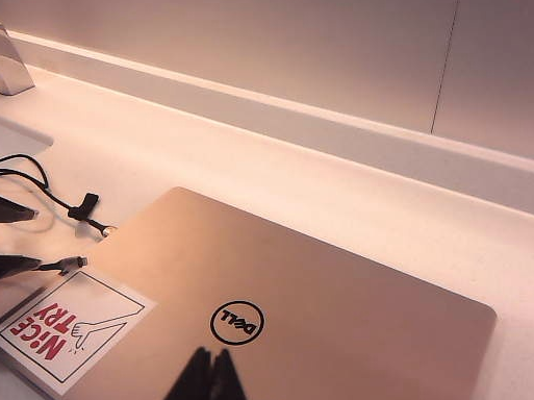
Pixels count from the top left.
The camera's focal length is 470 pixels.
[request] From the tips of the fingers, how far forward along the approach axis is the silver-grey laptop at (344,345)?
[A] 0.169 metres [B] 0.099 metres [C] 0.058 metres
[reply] A
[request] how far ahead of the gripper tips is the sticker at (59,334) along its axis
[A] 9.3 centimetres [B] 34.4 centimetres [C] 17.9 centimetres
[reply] C
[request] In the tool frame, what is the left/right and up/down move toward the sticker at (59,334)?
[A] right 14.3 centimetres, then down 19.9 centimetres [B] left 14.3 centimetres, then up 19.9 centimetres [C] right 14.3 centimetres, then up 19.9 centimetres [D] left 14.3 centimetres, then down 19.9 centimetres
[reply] D
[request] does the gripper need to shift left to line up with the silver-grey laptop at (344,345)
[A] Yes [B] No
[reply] B
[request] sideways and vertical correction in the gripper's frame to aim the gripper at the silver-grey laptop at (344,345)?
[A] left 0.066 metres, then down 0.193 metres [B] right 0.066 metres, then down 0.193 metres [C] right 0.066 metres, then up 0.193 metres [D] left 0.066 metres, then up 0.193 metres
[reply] B
